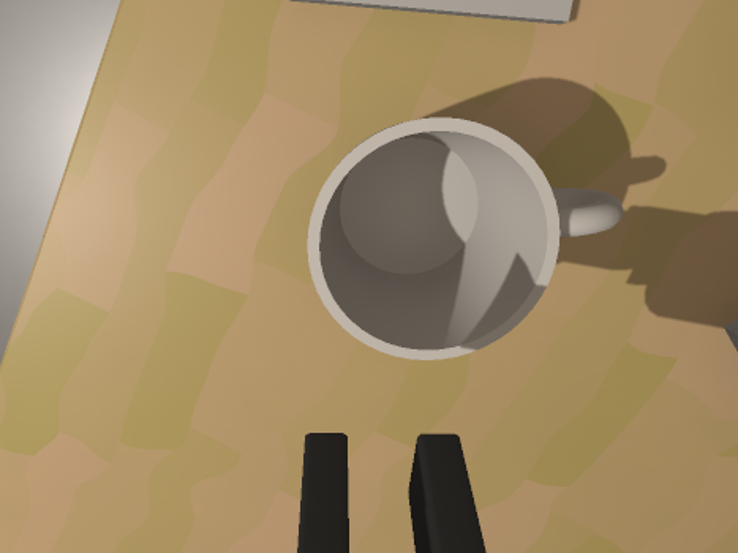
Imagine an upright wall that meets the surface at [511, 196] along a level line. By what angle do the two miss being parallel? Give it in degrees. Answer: 5
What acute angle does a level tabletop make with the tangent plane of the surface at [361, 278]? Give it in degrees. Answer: 84
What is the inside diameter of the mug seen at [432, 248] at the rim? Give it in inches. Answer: 2.8
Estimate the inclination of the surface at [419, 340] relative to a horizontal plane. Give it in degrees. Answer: 87
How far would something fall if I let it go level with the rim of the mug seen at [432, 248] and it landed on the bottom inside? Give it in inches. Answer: 2.5
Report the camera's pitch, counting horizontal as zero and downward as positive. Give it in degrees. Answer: 71
